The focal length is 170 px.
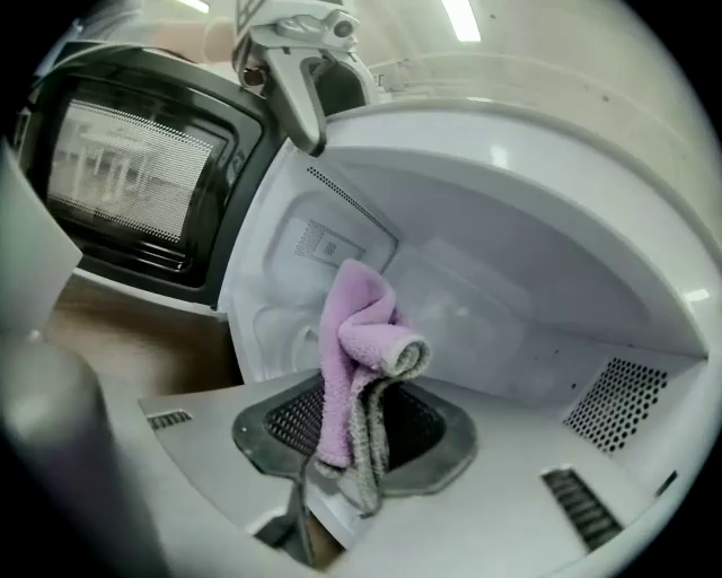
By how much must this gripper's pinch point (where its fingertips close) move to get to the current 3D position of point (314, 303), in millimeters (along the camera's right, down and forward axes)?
(-75, -23, 176)

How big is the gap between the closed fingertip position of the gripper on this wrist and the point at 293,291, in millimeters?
179

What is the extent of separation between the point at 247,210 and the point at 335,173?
0.103 m

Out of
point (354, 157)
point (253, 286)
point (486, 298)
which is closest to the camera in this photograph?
point (354, 157)

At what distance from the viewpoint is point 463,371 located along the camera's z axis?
9.80 inches

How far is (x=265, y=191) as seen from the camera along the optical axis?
0.146 metres

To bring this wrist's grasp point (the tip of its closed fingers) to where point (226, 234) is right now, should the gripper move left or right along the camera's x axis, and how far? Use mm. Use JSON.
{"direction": "left", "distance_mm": 138}

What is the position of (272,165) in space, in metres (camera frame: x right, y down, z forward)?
(-0.088, -0.118, 0.136)

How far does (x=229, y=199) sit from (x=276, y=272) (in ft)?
0.355

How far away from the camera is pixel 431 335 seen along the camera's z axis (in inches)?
11.63

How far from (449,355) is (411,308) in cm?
11.2

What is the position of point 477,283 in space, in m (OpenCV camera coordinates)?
(0.194, -0.002, 0.255)

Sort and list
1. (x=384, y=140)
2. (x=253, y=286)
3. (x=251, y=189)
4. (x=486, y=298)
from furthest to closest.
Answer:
(x=486, y=298) → (x=253, y=286) → (x=251, y=189) → (x=384, y=140)

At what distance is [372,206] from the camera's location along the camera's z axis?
230 millimetres

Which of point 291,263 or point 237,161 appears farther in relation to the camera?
point 291,263

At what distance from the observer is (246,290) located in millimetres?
191

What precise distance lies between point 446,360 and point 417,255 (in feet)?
0.672

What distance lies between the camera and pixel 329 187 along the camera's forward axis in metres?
0.179

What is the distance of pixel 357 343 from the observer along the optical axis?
0.081 m

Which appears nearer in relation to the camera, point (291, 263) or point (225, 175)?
point (225, 175)

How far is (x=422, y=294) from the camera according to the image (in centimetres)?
31.9

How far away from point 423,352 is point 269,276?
203mm

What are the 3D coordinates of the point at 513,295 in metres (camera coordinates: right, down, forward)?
(0.227, 0.015, 0.205)

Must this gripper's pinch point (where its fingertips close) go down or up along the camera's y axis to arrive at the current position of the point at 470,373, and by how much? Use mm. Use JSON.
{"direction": "down", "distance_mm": 96}

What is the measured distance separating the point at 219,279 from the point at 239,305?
0.040 m

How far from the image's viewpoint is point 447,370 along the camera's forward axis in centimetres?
26.5

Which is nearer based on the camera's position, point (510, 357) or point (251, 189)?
point (251, 189)
